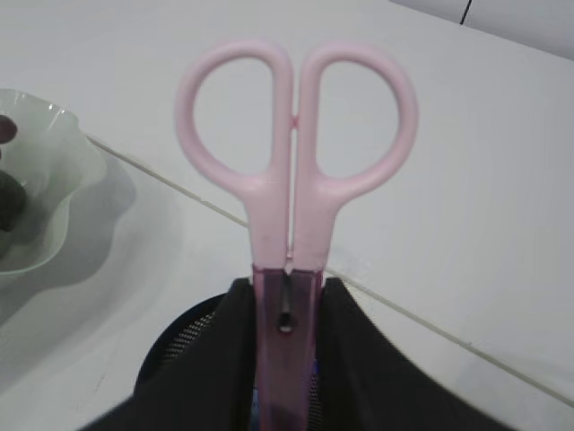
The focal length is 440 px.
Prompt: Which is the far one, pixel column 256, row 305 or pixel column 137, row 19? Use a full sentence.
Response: Between pixel column 256, row 305 and pixel column 137, row 19, the object deeper in the scene is pixel column 137, row 19.

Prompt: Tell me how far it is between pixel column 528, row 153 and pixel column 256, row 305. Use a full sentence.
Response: The segment joining pixel column 528, row 153 and pixel column 256, row 305 has a length of 0.439 m.

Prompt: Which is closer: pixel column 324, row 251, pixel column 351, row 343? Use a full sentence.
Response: In the comparison between pixel column 324, row 251 and pixel column 351, row 343, the closer to the camera is pixel column 351, row 343.

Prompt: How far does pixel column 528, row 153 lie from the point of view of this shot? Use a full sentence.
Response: From the look of it, pixel column 528, row 153 is 0.456 m from the camera.

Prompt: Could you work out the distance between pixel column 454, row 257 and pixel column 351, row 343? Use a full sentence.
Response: The distance separating pixel column 454, row 257 and pixel column 351, row 343 is roughly 0.282 m.

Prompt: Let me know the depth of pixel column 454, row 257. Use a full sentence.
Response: Pixel column 454, row 257 sits 0.341 m from the camera.

